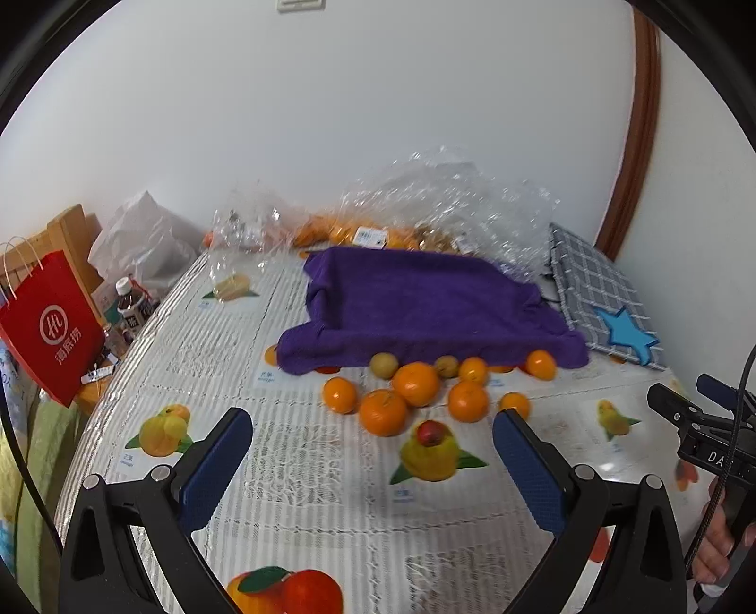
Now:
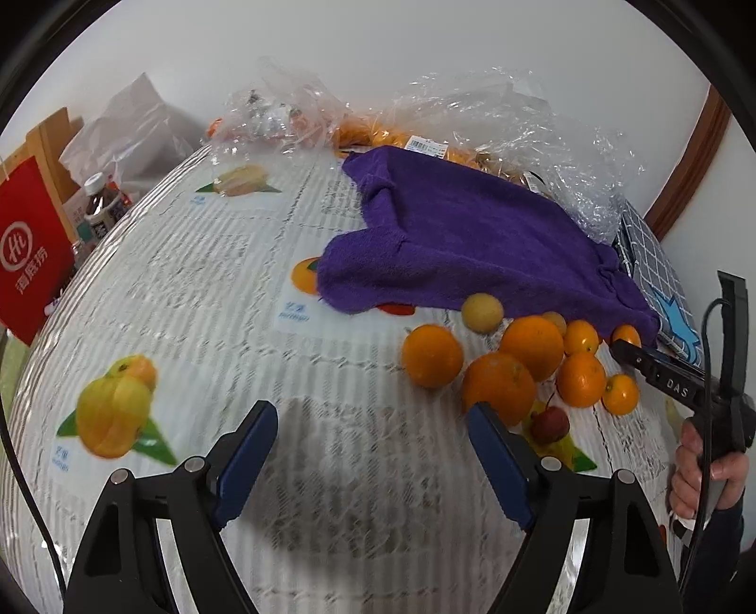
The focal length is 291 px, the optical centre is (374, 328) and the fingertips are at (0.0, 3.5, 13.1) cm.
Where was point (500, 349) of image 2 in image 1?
[392, 387]
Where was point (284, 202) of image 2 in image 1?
[261, 304]
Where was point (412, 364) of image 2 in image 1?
[328, 401]
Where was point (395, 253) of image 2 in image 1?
[317, 337]
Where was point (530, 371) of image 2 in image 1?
[406, 400]
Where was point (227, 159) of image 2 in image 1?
[220, 273]
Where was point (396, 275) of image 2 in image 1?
[321, 350]
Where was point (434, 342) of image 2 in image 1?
[338, 388]
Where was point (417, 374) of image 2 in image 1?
[332, 407]
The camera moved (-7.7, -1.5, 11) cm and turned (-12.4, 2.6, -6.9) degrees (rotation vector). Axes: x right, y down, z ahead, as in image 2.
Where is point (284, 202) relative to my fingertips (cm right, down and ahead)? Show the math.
Same point in image 1: (261, 304)
Lens distortion: large, but it mostly cancels out here
Without the rotation = (261, 304) rotated by (12.4, -2.6, 6.9) degrees = (247, 222)
Disparity in x = 247 - 284 = -37 px
Pixels from centre = 247 - 374 = -127 px
Depth = (focal length * move right - pixels from centre * move ahead) / disparity = (291 * (-7.7) - (-127) * 11) / (-37) = (-2240.7 - (-1397)) / (-37) = -843.7 / (-37) = 22.8 cm
Right of the camera: about -7.7 cm
Down from the camera: about -10.8 cm
From the fingertips = (right, down, depth) - fingertips = (-7.7, -10.8, 22.8) - (0.0, 3.5, 13.1) = (-7.7, -14.3, 9.7) cm
Between the fingers? no
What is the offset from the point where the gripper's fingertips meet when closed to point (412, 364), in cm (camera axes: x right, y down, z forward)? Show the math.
Same point in image 1: (328, 401)
Lens distortion: small
Without the rotation = (328, 401) rotated by (12.4, -2.6, 6.9) degrees = (311, 330)
Disparity in x = 311 - 412 = -101 px
Pixels from centre = 311 - 374 = -63 px
Depth = (focal length * move right - pixels from centre * move ahead) / disparity = (291 * (-7.7) - (-63) * 11) / (-101) = (-2240.7 - (-693)) / (-101) = -1547.7 / (-101) = 15.3 cm
Right of the camera = (x - centre x) * depth / focal length = (412 - 374) * 15.3 / 291 = 2.0 cm
Down from the camera = (y - centre y) * depth / focal length = (364 - 328) * 15.3 / 291 = 1.9 cm
From the fingertips = (right, down, depth) - fingertips = (2.0, 1.9, 15.3) - (0.0, 3.5, 13.1) = (2.0, -1.6, 2.2) cm
Between the fingers? no
